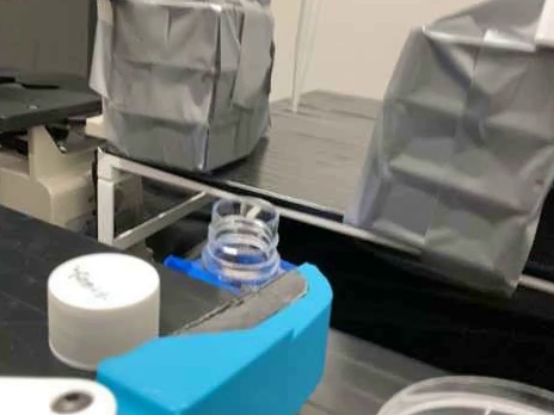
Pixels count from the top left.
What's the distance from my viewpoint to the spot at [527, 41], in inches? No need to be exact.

around 10 in

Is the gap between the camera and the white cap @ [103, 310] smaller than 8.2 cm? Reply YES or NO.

NO

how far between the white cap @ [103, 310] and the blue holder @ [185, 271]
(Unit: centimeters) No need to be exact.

around 9 cm

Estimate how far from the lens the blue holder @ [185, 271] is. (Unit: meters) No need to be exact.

around 0.26 m

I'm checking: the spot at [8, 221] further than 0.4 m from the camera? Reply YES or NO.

NO

